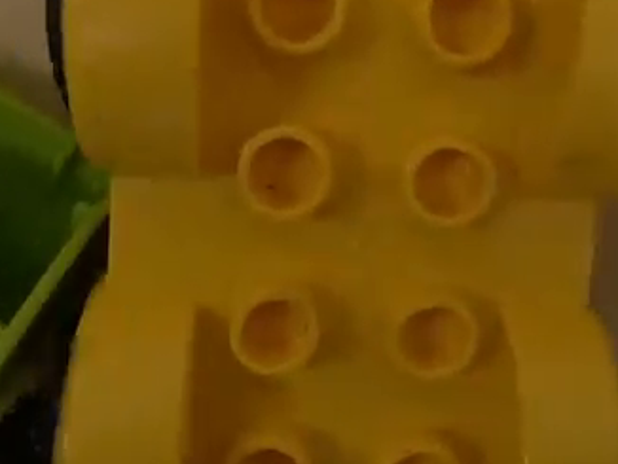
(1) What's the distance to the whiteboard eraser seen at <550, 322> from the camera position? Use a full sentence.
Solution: I can't see the whiteboard eraser here.
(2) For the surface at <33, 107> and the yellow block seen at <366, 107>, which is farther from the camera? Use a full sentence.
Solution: Between the surface at <33, 107> and the yellow block seen at <366, 107>, the more distant from the lens is the surface at <33, 107>.
